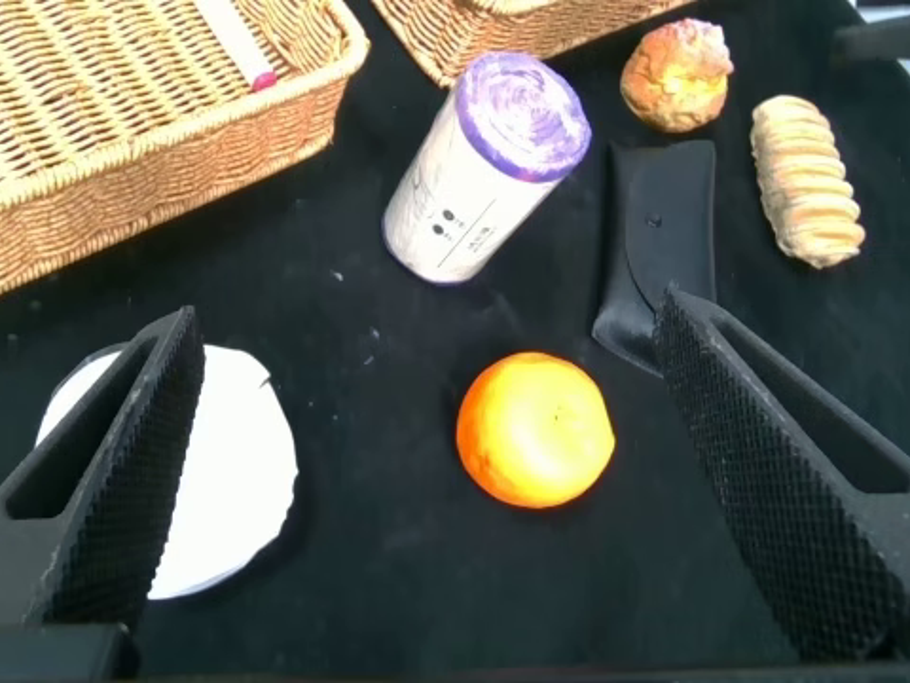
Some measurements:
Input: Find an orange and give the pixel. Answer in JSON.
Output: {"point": [535, 427]}
